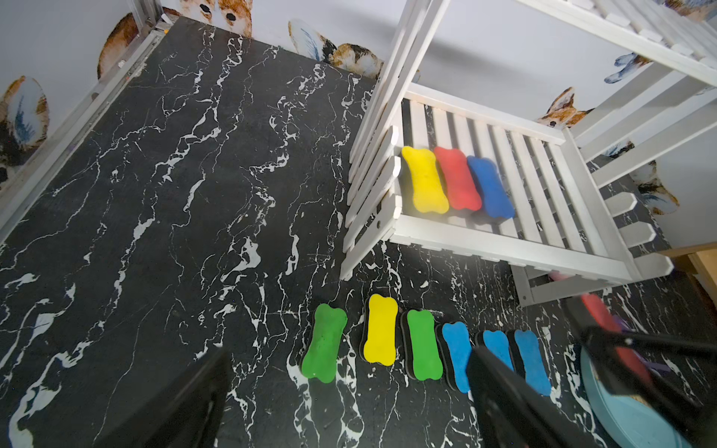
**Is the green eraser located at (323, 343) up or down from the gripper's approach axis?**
down

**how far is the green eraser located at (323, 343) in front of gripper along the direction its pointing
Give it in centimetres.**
approximately 12.4 cm

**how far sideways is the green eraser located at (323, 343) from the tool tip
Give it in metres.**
left 0.029 m

